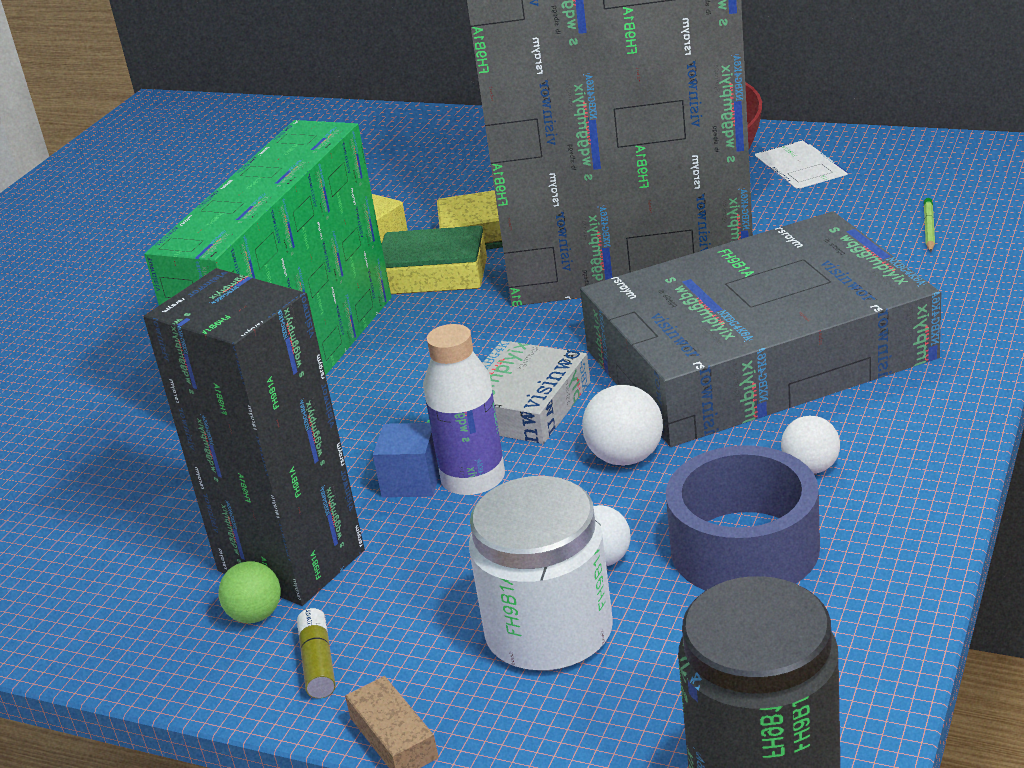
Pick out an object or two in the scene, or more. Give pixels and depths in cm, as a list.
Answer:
- box (534, 387): 118.5 cm

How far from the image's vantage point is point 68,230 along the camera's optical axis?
1577 mm

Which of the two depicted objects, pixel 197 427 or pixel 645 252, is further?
pixel 645 252

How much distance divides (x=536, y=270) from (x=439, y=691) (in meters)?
0.458

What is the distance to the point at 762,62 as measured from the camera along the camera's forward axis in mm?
1556

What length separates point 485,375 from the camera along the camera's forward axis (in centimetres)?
109.8

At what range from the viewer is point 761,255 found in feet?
4.084

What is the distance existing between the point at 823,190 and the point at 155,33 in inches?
32.07

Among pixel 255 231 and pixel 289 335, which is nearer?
pixel 289 335

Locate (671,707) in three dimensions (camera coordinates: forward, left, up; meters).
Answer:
(0.934, -0.093, -0.189)

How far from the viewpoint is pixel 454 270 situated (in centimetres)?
136.6

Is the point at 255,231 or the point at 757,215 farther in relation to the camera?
the point at 757,215

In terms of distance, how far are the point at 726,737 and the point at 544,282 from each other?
0.594m

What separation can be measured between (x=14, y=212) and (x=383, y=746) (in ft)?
3.020

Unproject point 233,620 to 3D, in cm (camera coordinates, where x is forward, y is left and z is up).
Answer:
(104.9, 18.3, -15.5)

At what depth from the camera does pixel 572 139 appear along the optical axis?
1262 mm

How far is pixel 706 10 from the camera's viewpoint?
1208 millimetres

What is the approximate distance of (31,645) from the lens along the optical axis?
1053mm
